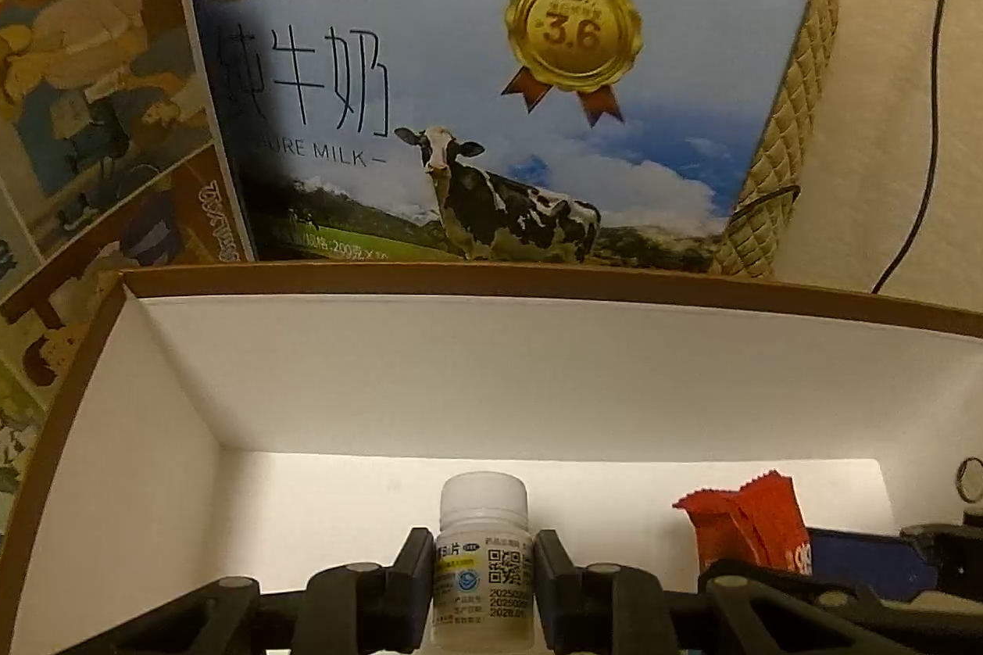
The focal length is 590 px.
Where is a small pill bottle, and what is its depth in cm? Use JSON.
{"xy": [480, 568], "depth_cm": 12.7}
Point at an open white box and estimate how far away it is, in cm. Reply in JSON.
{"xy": [564, 366], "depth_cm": 16.7}
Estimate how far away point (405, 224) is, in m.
0.218
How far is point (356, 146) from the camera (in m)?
0.196
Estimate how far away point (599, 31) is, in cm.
13.5
